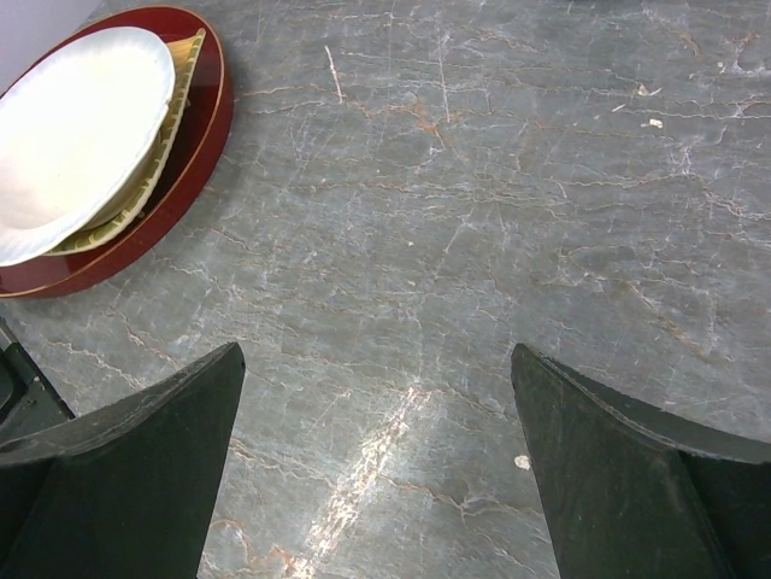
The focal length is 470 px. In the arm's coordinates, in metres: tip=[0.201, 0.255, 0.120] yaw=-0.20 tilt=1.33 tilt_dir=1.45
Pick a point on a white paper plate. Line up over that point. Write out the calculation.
White paper plate: pixel (81, 120)
Where the gripper would land: (445, 417)
Error right in the image ≈ -0.274 m
Error up in the image ≈ 0.246 m
Image right, in the arm's axes = (cos(yaw), sin(yaw)) = (cos(-0.20), sin(-0.20)) = (0.980, -0.199)
Image up, in the arm's axes = (-sin(yaw), cos(yaw)) = (0.199, 0.980)
Move = error right × image right + error up × image up = -0.274 × (0.980, -0.199) + 0.246 × (0.199, 0.980) = (-0.220, 0.296) m
Target = tip + move = (0.201, 0.255) + (-0.220, 0.296) = (-0.019, 0.551) m
Distance to move = √((-0.220)² + 0.296²) = 0.369 m
Lined up already (within 0.02 m)? 0.369 ≥ 0.02, so no
